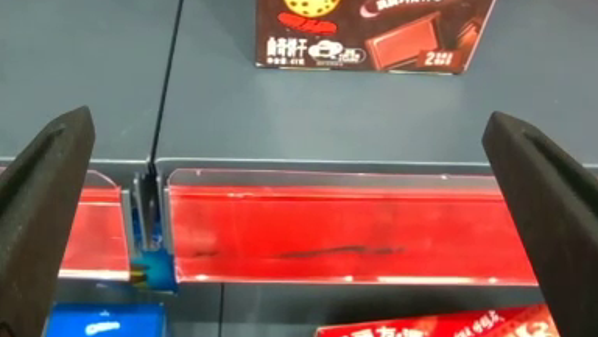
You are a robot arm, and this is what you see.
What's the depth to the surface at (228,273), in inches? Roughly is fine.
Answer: 9in
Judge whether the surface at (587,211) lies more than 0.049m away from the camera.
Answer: yep
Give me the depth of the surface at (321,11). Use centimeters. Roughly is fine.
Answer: 23cm
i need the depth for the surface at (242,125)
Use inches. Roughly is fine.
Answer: 9in
